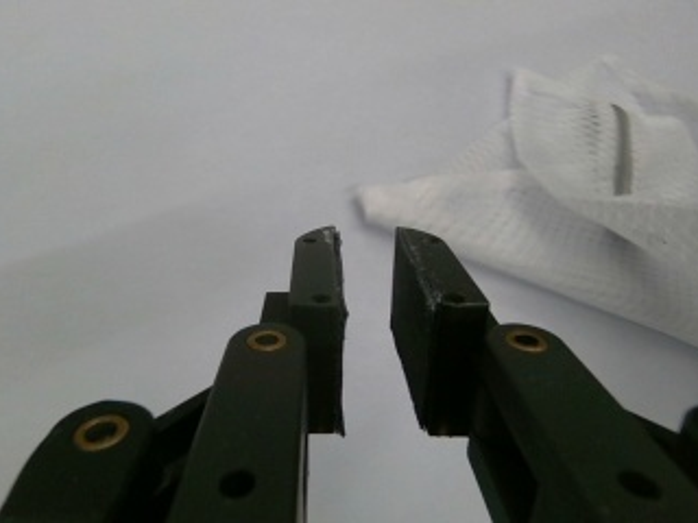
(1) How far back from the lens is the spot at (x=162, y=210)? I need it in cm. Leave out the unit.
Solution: 17.7
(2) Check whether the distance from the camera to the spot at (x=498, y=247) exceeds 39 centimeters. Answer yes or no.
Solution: No
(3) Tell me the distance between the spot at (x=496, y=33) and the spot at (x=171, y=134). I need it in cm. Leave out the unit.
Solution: 22.8
